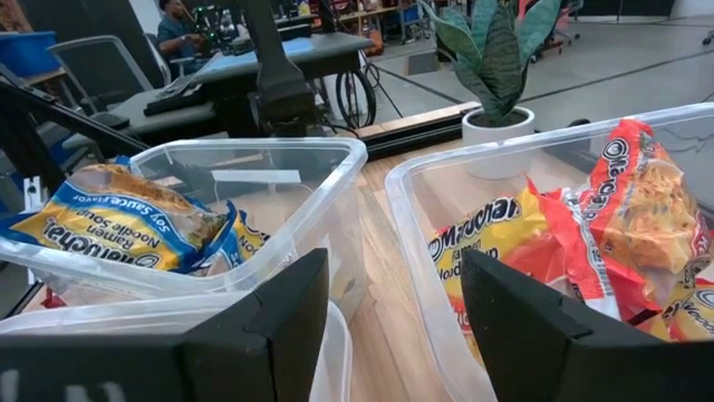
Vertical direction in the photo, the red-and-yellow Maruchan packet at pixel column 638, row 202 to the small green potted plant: up.
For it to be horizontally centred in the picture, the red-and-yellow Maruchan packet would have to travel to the left.
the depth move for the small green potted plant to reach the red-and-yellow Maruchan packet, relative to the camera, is closer
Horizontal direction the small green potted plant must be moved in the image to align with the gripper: left.
